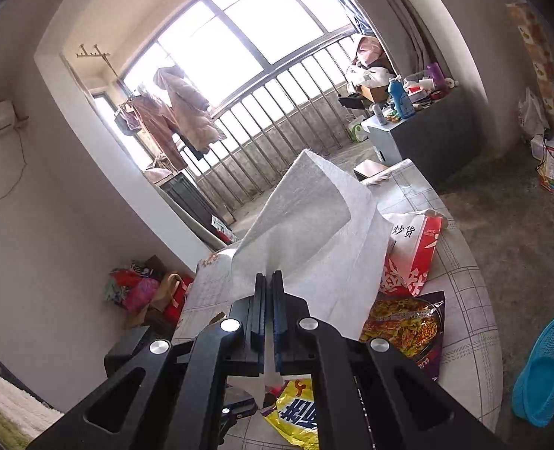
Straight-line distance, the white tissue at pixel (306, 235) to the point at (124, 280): 1.57 metres.
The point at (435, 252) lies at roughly 0.27 metres from the camera.
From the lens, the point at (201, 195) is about 2.00 metres away.
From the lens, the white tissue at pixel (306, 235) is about 0.12 metres away.
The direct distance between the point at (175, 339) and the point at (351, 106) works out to 1.92 metres.
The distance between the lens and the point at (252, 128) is 2.27 metres.
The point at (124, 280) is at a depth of 1.24 metres.
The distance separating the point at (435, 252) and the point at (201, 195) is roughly 1.98 metres.
